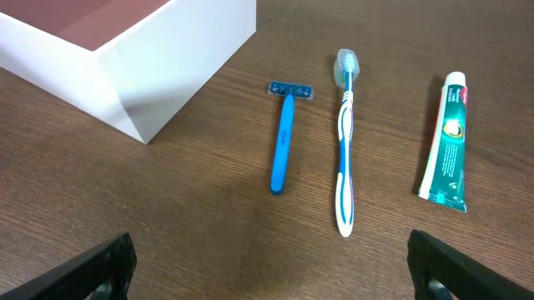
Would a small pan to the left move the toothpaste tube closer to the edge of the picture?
Yes
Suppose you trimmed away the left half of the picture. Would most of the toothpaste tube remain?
Yes
